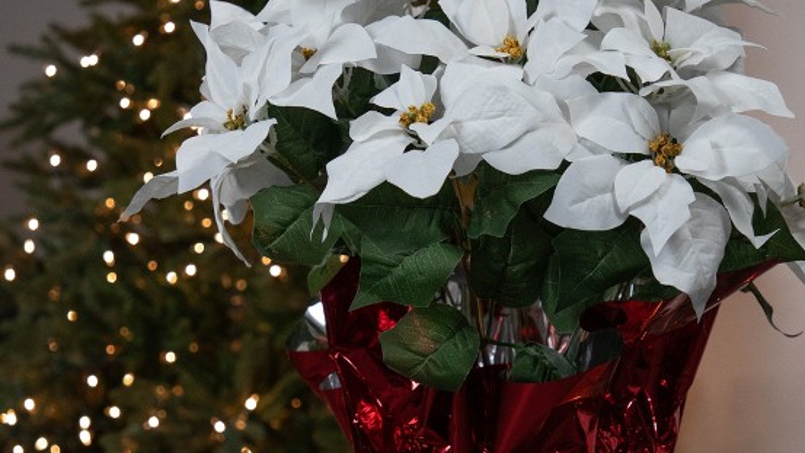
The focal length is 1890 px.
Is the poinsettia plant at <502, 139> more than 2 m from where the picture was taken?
nope

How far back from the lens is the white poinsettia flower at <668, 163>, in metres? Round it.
roughly 1.01 m

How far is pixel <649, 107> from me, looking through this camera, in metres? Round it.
roughly 1.02 m

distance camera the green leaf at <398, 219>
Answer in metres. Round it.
roughly 1.03 m

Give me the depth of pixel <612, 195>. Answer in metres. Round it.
roughly 1.00 m

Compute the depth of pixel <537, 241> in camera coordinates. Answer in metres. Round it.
roughly 1.05 m

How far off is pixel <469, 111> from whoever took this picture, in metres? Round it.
roughly 1.00 m

